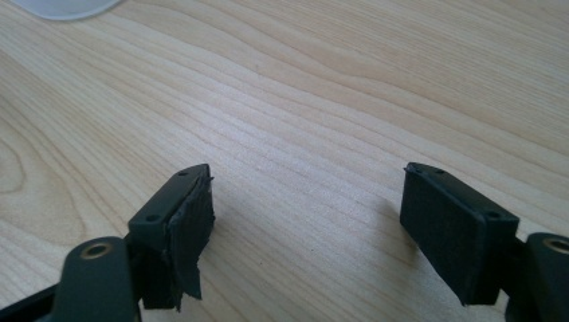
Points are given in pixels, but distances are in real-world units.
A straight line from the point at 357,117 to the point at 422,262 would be six centimetres long.
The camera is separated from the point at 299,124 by thirteen centimetres.
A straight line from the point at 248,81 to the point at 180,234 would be nine centimetres long.
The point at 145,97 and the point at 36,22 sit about nine centimetres from each other.
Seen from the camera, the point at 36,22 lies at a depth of sixteen centimetres.
